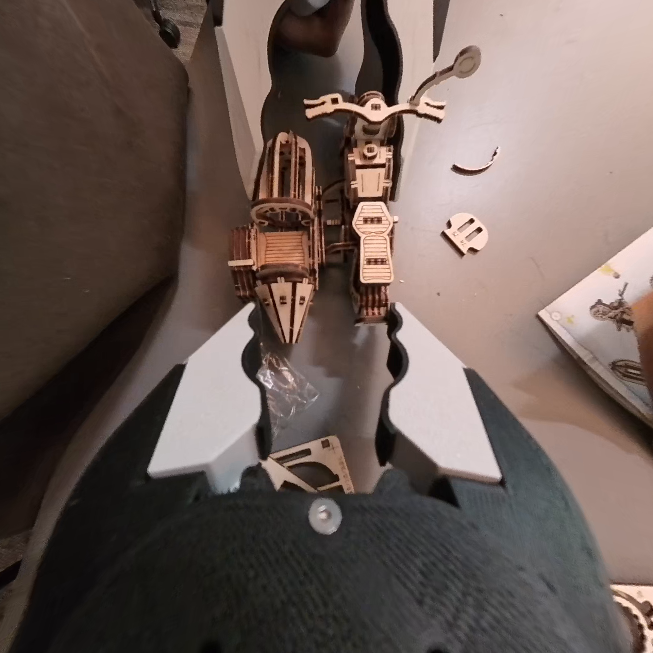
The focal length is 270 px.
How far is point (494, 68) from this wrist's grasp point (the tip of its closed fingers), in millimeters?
208

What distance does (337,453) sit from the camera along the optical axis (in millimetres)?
154

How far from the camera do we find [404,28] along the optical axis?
0.416ft

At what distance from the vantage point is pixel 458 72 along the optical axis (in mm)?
113

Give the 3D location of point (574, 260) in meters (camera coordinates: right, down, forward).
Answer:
(0.156, -0.042, 0.172)

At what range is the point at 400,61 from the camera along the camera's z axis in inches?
5.18

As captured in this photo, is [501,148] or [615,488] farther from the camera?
[501,148]

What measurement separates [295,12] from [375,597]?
0.792ft

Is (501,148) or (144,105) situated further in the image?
(501,148)

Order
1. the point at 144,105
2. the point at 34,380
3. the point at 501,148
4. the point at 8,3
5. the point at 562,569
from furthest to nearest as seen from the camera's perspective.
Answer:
the point at 501,148, the point at 144,105, the point at 34,380, the point at 8,3, the point at 562,569

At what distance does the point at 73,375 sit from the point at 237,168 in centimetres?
16.3

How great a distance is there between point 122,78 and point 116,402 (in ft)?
0.564

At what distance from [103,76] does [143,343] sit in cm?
13.2

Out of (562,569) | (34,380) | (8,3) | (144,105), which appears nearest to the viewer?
(562,569)

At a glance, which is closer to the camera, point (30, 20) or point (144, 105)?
point (30, 20)

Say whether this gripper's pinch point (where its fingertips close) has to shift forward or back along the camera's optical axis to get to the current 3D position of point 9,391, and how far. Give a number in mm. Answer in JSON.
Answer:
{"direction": "back", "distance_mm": 35}

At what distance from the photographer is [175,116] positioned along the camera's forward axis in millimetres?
177

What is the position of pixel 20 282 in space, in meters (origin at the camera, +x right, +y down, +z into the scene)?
(-0.108, -0.015, 0.097)

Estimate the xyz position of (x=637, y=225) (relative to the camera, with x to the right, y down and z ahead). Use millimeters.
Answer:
(197, -64, 174)

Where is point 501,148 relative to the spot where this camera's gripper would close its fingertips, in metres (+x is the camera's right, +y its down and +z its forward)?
(0.118, -0.105, 0.031)

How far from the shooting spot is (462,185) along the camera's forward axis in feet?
0.594

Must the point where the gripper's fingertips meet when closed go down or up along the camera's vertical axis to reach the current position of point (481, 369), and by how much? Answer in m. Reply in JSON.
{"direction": "down", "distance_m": 0.040}

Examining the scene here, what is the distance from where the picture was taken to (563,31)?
0.195 metres

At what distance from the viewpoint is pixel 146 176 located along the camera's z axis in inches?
5.82

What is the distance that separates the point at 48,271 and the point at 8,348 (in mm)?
33

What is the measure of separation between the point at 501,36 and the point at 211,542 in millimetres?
320

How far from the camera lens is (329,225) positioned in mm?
164
